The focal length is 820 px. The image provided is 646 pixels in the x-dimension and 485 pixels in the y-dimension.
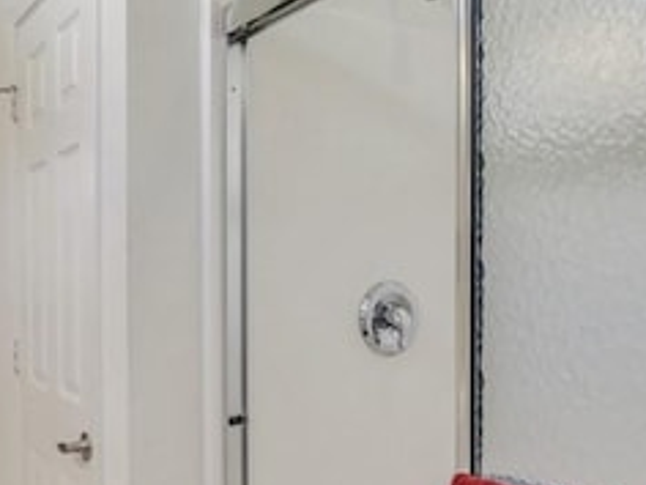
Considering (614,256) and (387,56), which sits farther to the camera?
(387,56)

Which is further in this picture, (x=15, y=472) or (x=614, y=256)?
(x=15, y=472)

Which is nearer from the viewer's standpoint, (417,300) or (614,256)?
(614,256)

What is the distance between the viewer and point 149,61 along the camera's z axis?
167cm

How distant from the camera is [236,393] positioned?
1.70 meters

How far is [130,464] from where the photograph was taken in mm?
1611

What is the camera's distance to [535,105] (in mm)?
1057

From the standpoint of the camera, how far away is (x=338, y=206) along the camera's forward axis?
72.2 inches

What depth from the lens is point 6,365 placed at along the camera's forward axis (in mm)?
2515

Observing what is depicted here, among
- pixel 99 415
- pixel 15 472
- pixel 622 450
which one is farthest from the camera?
pixel 15 472

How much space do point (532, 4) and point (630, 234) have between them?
12.6 inches

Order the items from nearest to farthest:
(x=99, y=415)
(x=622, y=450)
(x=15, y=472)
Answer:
(x=622, y=450), (x=99, y=415), (x=15, y=472)

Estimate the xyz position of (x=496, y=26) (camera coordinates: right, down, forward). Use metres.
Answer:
(0.23, -0.28, 1.10)

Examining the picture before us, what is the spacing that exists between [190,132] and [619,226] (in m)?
1.00

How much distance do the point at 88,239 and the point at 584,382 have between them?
122 centimetres

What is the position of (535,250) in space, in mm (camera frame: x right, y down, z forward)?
(268, 12, 1042)

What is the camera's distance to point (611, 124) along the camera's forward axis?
3.22ft

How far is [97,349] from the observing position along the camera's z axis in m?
1.79

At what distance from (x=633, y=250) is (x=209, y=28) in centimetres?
105

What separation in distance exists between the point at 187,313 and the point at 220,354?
0.11 m

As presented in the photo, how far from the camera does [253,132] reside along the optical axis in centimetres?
174

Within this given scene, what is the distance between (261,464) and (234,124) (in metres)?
0.72

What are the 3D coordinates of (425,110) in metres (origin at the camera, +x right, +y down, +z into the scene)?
(0.23, -0.30, 1.89)
